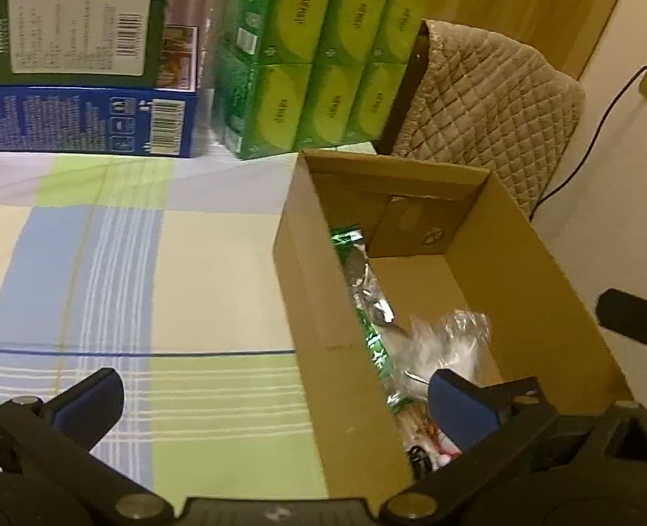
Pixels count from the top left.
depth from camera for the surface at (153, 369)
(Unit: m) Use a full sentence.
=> The camera is separated from the surface at (153, 369) by 0.349m.
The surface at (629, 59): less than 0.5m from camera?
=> Nope
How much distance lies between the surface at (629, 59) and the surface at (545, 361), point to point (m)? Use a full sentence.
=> Measured point to point, the surface at (629, 59) and the surface at (545, 361) are 0.674m apart.
